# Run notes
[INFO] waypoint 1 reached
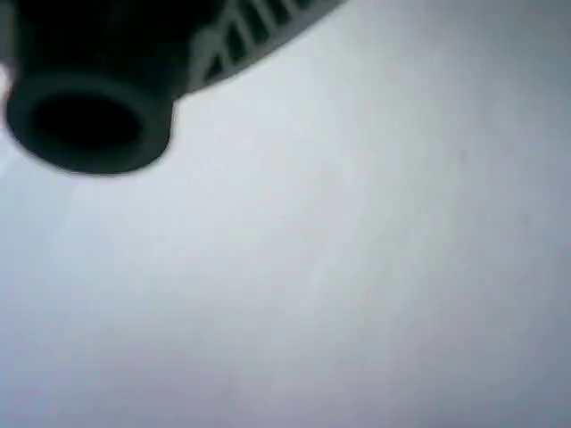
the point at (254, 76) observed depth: 7.8 inches
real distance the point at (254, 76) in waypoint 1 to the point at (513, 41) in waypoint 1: 5.1 inches
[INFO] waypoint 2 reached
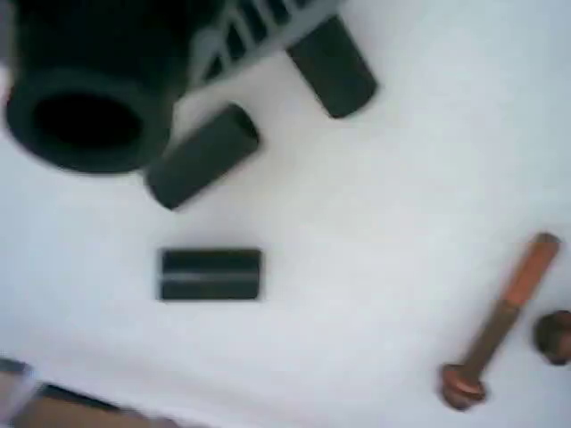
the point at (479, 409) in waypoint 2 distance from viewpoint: 8.5 inches
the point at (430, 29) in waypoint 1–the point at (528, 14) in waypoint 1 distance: 2.0 inches
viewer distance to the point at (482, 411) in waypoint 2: 8.5 inches
